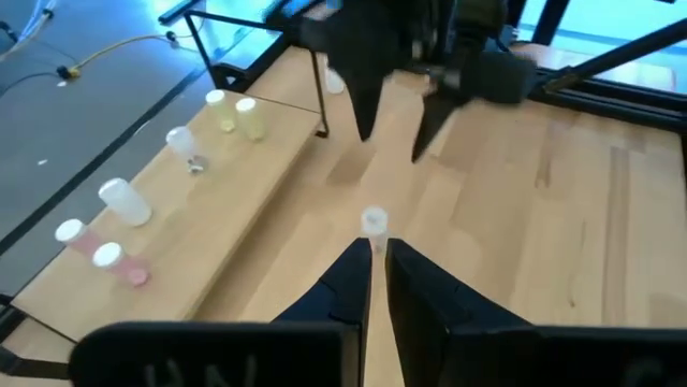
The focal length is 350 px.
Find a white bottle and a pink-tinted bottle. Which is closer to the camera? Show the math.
White bottle: at (118, 194), depth ≈ 40.1 cm
Pink-tinted bottle: at (113, 259), depth ≈ 34.6 cm
Comparison: 34.6 < 40.1
Answer: pink-tinted bottle
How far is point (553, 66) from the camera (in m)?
0.627
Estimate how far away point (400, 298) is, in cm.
8.6
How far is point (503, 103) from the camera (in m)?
0.228
